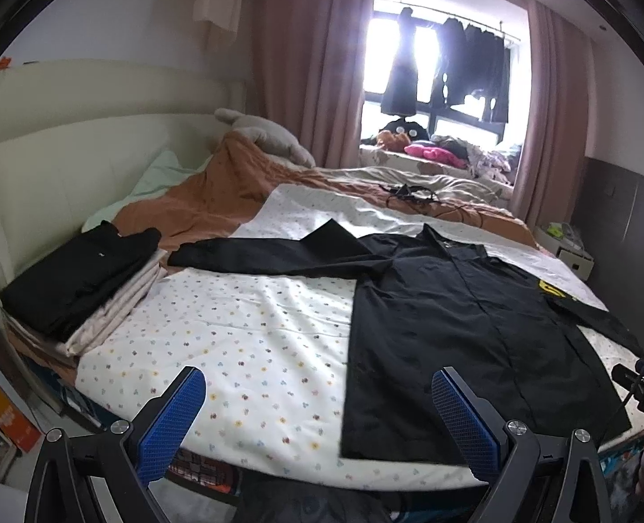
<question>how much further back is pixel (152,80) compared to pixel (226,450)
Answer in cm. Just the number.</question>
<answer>61.3</answer>
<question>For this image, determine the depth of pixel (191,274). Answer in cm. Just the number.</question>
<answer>50.3</answer>
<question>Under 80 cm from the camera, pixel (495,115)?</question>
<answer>no</answer>
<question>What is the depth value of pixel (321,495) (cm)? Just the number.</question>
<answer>19.9</answer>
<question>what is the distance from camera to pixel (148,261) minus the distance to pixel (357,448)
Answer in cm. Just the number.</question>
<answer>22.2</answer>
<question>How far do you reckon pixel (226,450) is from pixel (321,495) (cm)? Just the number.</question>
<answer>10.8</answer>
